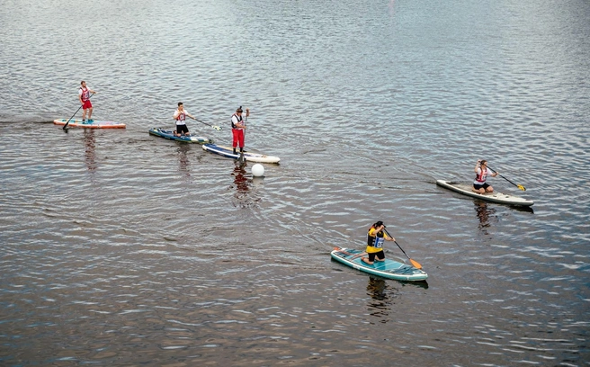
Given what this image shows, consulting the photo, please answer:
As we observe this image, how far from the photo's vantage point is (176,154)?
137ft

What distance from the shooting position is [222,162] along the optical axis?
1596 inches

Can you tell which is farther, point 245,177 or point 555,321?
point 245,177

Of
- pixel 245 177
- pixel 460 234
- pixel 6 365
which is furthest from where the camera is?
pixel 245 177

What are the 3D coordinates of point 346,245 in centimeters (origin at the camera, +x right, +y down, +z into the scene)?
(232, 276, 3016)

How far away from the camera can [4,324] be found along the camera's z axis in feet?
78.6

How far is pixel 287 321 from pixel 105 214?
1246 centimetres

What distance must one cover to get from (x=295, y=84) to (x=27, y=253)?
3661 centimetres

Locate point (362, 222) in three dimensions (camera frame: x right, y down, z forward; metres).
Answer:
(3.24, 1.89, 32.56)

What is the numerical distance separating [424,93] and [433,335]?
37360 mm

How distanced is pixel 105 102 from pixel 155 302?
33.0 meters

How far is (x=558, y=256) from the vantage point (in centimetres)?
2967

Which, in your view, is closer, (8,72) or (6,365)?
(6,365)

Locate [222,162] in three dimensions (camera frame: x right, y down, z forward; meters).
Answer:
(-4.36, -1.27, 40.53)

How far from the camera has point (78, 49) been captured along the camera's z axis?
75.6 meters

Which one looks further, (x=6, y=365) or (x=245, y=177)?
(x=245, y=177)

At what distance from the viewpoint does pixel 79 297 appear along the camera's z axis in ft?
84.5

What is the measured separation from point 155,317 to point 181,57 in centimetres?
5216

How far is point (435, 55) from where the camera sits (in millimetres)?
74000

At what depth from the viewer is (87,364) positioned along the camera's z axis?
21.9 meters

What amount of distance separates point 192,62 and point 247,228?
42499 mm

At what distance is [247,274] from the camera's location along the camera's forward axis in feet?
90.1

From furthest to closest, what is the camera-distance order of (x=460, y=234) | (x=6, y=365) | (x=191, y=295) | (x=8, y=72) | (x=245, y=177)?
(x=8, y=72) → (x=245, y=177) → (x=460, y=234) → (x=191, y=295) → (x=6, y=365)
